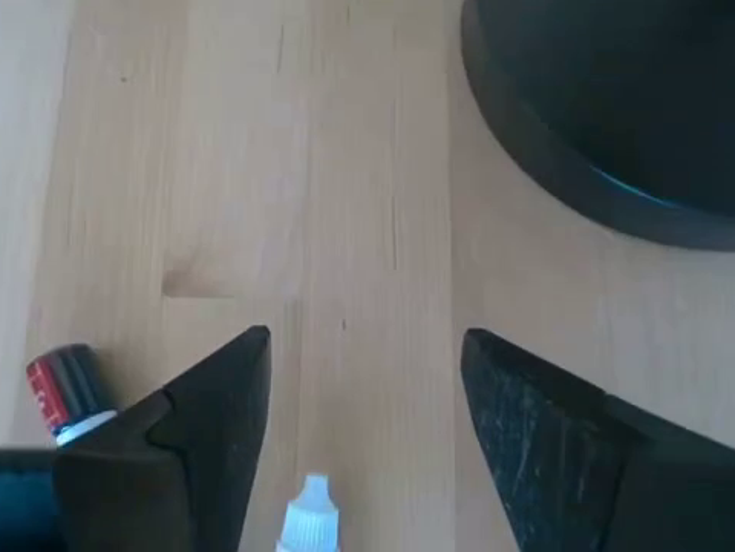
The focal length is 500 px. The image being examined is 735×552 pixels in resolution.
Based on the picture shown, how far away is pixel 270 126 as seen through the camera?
0.172 metres

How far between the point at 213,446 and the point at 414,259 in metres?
0.103

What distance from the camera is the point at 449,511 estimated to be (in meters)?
0.146

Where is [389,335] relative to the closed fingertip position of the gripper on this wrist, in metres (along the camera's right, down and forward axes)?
(0.006, 0.000, 0.047)

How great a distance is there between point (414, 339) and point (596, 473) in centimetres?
9.2

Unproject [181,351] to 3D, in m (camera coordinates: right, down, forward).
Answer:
(-0.060, 0.025, 0.157)

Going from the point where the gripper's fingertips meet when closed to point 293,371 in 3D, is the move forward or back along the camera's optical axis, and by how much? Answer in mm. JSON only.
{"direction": "forward", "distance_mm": 45}

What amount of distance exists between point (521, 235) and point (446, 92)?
5.5cm

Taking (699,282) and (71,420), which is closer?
(71,420)

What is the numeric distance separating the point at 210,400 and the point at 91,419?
0.093 m

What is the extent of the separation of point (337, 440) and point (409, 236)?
0.221 ft

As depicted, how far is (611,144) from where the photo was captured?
14.0 cm

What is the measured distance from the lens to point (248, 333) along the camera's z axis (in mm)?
103

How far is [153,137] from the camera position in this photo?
17.3 centimetres

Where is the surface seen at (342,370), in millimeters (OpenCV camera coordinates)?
(-8, 29, 154)

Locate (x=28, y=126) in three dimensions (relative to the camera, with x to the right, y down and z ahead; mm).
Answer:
(-127, -56, 175)

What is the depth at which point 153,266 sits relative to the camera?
6.41 inches

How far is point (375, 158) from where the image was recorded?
0.169 meters

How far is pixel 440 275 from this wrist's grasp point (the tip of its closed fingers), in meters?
0.058

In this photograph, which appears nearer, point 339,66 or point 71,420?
point 71,420

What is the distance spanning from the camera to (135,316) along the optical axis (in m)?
0.159

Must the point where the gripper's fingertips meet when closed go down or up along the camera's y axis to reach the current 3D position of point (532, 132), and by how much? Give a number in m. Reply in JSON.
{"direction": "up", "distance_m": 0.060}

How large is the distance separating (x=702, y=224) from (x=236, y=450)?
0.133 meters

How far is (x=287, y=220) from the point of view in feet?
0.541
